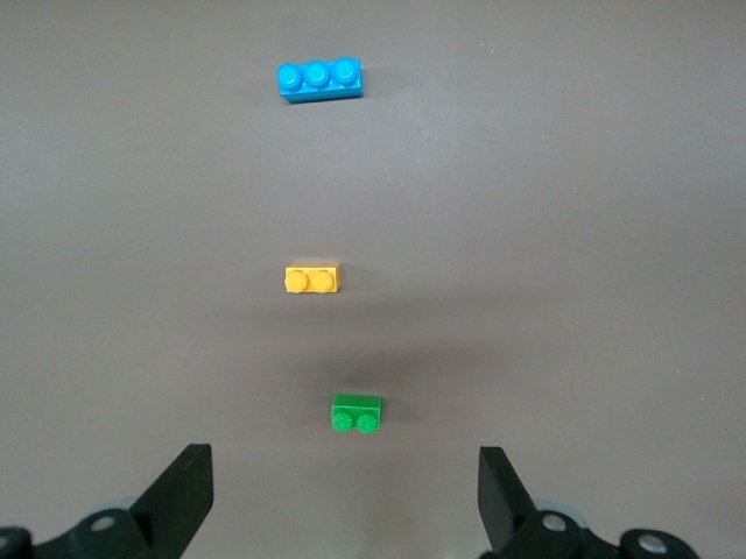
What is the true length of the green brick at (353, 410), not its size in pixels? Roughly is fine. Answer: Around 6 cm, longest side.
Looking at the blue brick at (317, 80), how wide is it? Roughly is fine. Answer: I'd put it at 4 cm.
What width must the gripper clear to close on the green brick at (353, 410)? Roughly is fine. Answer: I'd estimate 4 cm.
